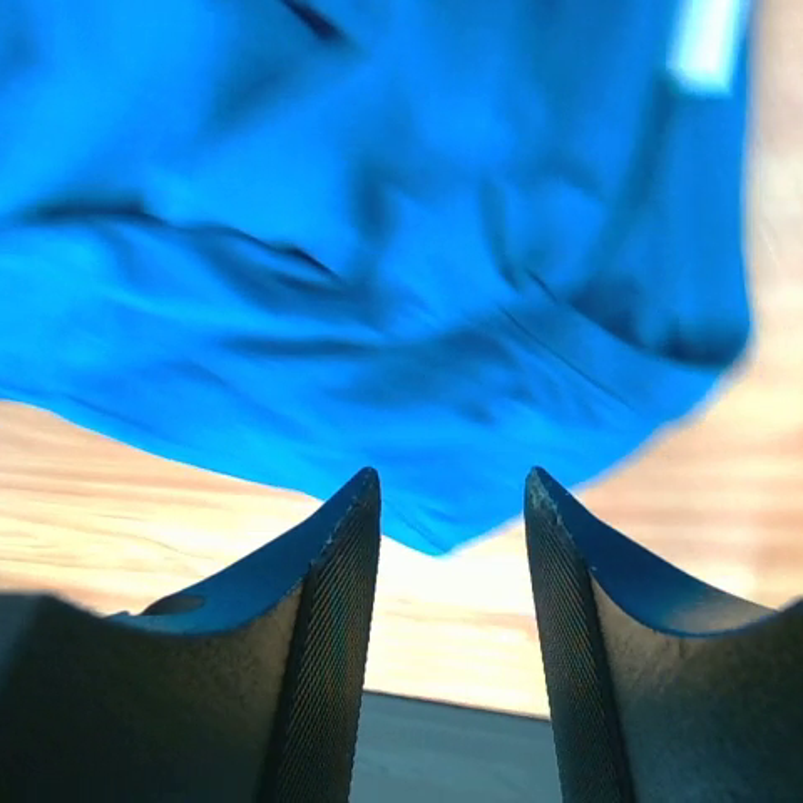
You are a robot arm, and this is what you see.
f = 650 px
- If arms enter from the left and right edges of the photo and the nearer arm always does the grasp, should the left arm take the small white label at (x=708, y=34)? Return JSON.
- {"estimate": "no"}
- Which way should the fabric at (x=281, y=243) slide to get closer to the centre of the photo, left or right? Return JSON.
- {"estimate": "right"}
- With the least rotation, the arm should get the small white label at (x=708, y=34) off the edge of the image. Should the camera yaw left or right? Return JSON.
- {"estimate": "left"}
